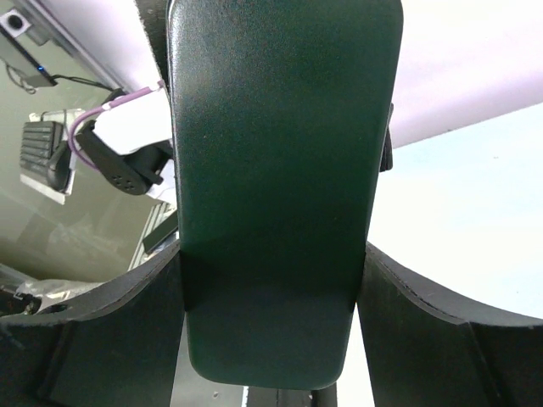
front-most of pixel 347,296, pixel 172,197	Pixel 347,296
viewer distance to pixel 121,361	7 cm
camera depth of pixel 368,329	11 cm
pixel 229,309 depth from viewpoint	12 cm
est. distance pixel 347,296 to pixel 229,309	4 cm
